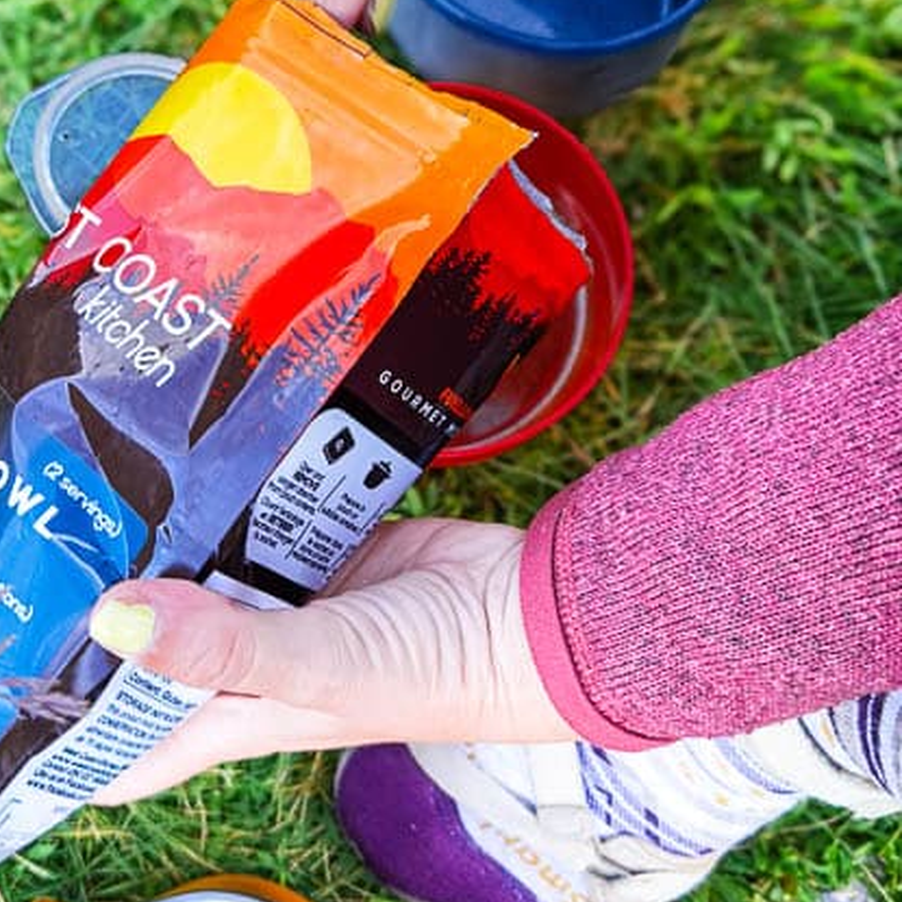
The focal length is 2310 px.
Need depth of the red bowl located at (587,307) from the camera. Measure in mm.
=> ~729mm
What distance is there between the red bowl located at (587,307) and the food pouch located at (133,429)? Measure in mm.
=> ~203mm
